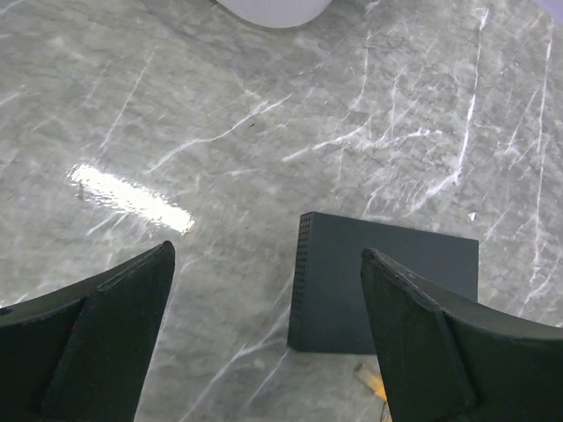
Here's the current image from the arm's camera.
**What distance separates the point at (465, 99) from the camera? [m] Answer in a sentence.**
The point at (465, 99) appears at a camera distance of 0.349 meters.

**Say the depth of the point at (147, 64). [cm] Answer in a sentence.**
The camera sees the point at (147, 64) at a depth of 25.1 centimeters.

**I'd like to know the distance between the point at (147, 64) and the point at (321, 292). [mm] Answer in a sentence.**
The distance from the point at (147, 64) to the point at (321, 292) is 209 millimeters.

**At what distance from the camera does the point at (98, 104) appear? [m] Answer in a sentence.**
Along the camera's viewing axis, the point at (98, 104) is 0.237 meters out.

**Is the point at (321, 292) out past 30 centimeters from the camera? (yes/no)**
No

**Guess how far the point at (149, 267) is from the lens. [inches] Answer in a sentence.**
The point at (149, 267) lies at roughly 4.8 inches from the camera.

